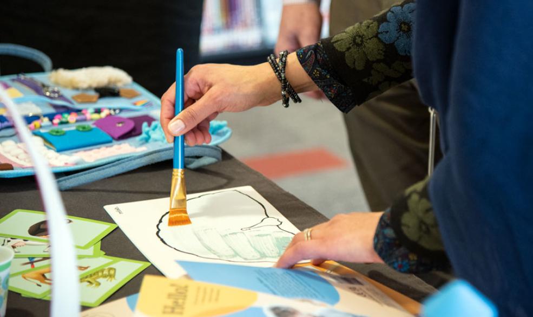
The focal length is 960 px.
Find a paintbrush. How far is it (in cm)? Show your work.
Location: (178, 155)
Endpoints: (178, 224), (179, 48)
Size in pixels = √((179 - 178)² + (224 - 48)²) = 176 px
Physical size ≈ 20.9 cm
Depth = focal length · physical size / size in pixels = 960 · 20.9 / 176 = 114.0 cm
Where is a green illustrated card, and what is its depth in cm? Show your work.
Location: (108, 280)
Endpoints: (45, 299), (148, 262)
Size in pixels = √((148 - 45)² + (299 - 262)²) = 109 px
Physical size ≈ 11.2 cm
Depth = focal length · physical size / size in pixels = 960 · 11.2 / 109 = 98.6 cm
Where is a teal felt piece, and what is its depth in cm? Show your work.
Location: (74, 137)
Endpoints: (34, 134), (111, 137)
Size in pixels = √((111 - 34)² + (137 - 134)²) = 77 px
Physical size ≈ 10.8 cm
Depth = focal length · physical size / size in pixels = 960 · 10.8 / 77 = 134.6 cm
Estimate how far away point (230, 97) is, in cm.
123.6
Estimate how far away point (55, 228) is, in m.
0.77
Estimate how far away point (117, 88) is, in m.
1.60
